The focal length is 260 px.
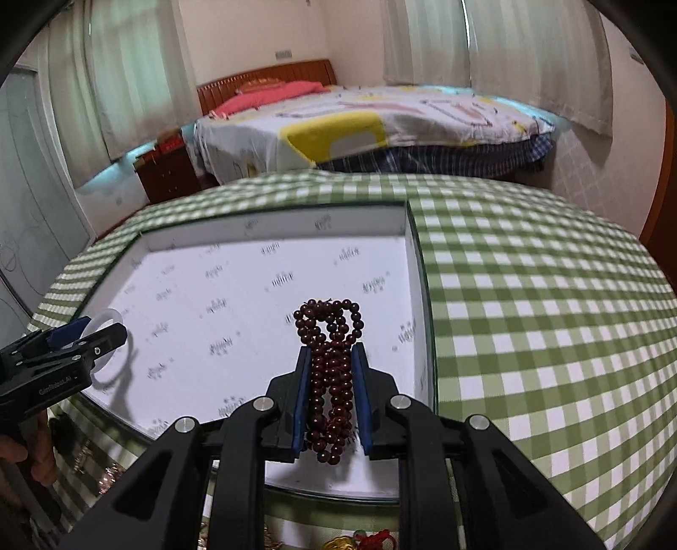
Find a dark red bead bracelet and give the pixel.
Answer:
[330, 381]

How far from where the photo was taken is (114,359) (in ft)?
0.555

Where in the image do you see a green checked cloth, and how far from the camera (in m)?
(529,296), 0.158 m

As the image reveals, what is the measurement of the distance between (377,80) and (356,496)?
2.482 m

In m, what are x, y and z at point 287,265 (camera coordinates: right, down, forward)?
(-0.036, -0.021, 0.218)

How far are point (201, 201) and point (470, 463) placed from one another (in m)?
0.448

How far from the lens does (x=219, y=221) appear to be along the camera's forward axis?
247mm

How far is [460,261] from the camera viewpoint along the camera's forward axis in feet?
0.641

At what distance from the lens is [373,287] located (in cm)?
18.6

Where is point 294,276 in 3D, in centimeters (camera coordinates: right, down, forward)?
(-2.8, -1.2, 20.8)

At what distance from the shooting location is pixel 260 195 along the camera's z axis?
0.327 metres

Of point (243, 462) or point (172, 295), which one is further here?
point (172, 295)

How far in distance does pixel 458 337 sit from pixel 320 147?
1.362 feet

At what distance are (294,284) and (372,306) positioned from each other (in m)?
0.065

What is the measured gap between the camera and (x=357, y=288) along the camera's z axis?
18.8 cm

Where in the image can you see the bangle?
(106,317)

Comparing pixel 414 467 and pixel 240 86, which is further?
pixel 240 86

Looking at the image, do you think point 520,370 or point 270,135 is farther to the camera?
point 270,135

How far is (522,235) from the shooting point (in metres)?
0.209

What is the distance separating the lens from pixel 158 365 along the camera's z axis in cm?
16.2
